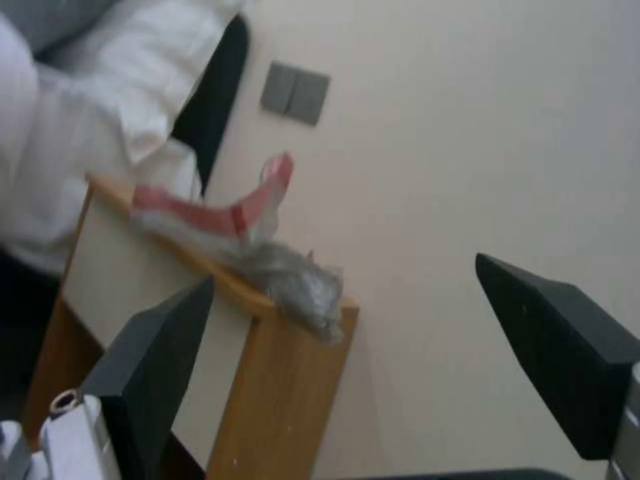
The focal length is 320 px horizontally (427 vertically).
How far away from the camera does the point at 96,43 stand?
0.686m

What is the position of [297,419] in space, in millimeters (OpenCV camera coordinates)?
(-39, 217, 528)

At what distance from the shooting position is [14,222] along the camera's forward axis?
0.515 meters

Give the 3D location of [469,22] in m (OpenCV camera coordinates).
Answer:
(0.292, -0.324, 0.631)

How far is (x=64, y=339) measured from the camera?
55.6 centimetres

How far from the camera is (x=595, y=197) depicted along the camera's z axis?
0.509 m

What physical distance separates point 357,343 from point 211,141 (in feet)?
1.803

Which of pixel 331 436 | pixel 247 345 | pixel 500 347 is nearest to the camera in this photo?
pixel 247 345

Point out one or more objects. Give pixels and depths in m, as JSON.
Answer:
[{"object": "bag", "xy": [267, 247], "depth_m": 0.383}]

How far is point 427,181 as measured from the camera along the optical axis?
63.1cm

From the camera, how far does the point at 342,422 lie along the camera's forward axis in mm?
652

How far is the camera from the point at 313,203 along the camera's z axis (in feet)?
2.414

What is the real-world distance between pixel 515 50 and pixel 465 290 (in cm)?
34.4

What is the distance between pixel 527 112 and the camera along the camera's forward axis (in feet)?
1.860

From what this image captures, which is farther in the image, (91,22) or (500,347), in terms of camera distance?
(91,22)

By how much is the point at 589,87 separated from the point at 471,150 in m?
0.191

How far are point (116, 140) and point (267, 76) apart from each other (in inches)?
14.58

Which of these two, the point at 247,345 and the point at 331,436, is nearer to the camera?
the point at 247,345
